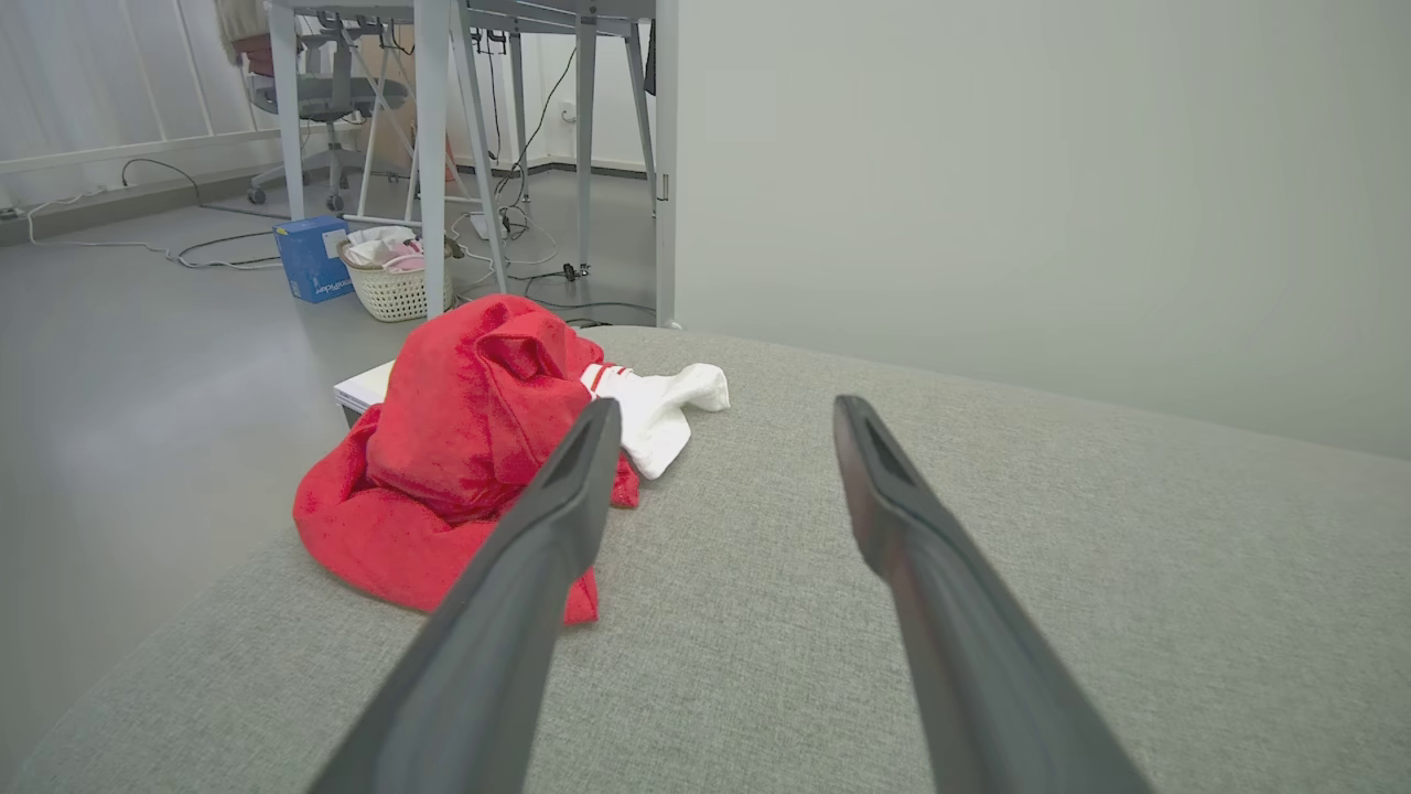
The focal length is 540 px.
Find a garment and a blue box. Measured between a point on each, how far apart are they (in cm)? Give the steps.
Garment: at (409, 492), depth ≈ 26.7 cm
Blue box: at (305, 238), depth ≈ 135.6 cm
Offset across the image ≈ 96.9 cm
Depth offset = 135.6 - 26.7 = 108.9 cm
Distance = √(offset across the image² + depth offset²) = √(96.9² + 108.9²) = 145.8 cm
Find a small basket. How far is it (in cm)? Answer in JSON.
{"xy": [389, 290], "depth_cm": 128.4}
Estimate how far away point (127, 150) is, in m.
2.035
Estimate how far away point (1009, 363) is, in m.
0.659
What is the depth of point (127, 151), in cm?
203.9
